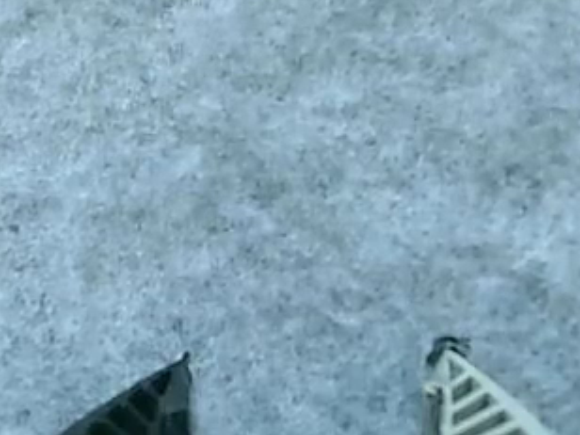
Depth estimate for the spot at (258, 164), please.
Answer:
13.8 centimetres
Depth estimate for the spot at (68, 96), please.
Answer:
14.7 centimetres
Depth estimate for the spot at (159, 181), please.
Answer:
14.0 centimetres
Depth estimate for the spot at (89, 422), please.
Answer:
10.8 centimetres
